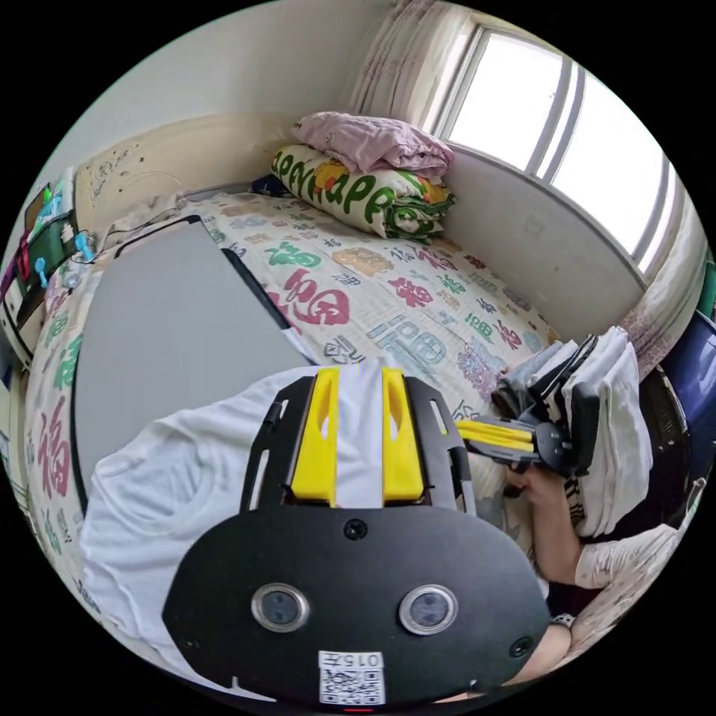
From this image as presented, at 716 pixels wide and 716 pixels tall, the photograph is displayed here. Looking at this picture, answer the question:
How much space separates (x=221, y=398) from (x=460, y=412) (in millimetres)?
591

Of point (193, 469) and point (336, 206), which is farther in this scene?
point (336, 206)

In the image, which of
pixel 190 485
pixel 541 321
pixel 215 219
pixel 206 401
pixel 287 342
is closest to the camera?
pixel 190 485

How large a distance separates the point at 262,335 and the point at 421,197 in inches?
54.27

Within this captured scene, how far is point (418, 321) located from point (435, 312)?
0.412ft

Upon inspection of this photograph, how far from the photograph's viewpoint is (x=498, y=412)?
56.5cm

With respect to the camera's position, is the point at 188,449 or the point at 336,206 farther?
the point at 336,206

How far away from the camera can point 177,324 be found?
17.89 inches

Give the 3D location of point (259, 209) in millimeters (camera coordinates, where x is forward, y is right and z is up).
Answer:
(1157, -726, 1122)

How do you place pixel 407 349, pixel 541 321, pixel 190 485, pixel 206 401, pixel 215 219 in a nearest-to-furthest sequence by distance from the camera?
pixel 190 485, pixel 206 401, pixel 407 349, pixel 215 219, pixel 541 321

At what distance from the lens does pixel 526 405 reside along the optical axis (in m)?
0.47

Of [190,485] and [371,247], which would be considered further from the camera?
[371,247]

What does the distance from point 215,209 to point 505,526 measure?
2228 mm

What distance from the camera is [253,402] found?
0.38 metres

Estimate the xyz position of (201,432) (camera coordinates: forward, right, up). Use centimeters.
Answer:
(32.1, -30.3, -13.0)

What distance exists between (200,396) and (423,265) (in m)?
1.20

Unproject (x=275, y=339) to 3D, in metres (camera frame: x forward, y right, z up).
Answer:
(0.493, -0.209, 0.063)

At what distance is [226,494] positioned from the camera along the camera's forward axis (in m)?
0.28

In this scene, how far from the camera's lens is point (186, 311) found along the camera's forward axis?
0.48 m

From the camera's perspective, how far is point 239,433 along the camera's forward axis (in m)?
0.34

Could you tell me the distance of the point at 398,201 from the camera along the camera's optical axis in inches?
40.48

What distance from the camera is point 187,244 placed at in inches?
28.15
